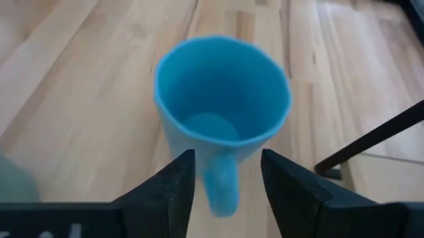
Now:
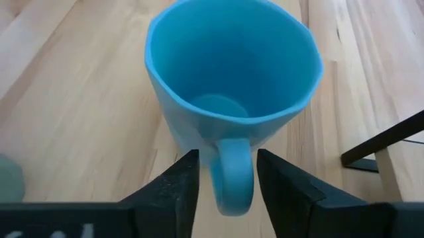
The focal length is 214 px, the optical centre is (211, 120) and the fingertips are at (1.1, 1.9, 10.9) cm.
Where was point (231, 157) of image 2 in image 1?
[224, 170]
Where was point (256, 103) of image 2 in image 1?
[242, 122]
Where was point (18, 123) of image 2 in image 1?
[31, 138]
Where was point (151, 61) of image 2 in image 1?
[158, 94]
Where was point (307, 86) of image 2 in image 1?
[280, 113]
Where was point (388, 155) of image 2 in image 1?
[349, 166]
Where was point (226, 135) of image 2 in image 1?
[218, 154]
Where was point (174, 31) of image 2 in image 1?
[177, 68]
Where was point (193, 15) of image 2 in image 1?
[191, 55]
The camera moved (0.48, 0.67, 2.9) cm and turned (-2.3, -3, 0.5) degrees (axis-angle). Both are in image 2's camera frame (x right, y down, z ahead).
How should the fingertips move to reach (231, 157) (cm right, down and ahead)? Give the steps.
In image 1: (224, 170)
Lens distortion: small
With the camera's turn undone = (224, 170) rotated by (2.3, 3, -0.5) degrees = (236, 161)
Disparity in x = 236 - 231 = 5 px, too small to triangulate
Estimated depth ~ 8.8 cm
Right of the camera = (x - centre x) * depth / focal length = (231 - 211) * 8.8 / 214 = 0.8 cm
Down from the camera = (y - centre y) * depth / focal length = (157 - 120) * 8.8 / 214 = 1.5 cm
From the fingertips = (right, down, depth) - fingertips = (0.8, 1.5, 8.8) - (1.1, 1.9, 10.9) = (-0.3, -0.4, -2.1) cm
Between the fingers? maybe
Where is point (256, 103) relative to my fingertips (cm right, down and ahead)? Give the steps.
In image 1: (242, 122)
Lens distortion: small
With the camera's turn undone = (242, 122) rotated by (2.3, 3, -0.5) degrees = (254, 113)
Disparity in y = 113 - 103 = 10 px
Pixels from centre = 113 - 120 = -7 px
Depth = (focal length * move down - pixels from centre * move ahead) / disparity = (214 * 0.67 - (-7) * 2.9) / 10 = (143.38 - (-20.3)) / 10 = 163.68 / 10 = 16.4 cm
Right of the camera = (x - centre x) * depth / focal length = (256 - 211) * 16.4 / 214 = 3.4 cm
Down from the camera = (y - centre y) * depth / focal length = (103 - 120) * 16.4 / 214 = -1.3 cm
From the fingertips = (right, down, depth) - fingertips = (3.4, -1.3, 16.4) - (1.1, 1.9, 10.9) = (2.3, -3.2, 5.5) cm
Between the fingers? no
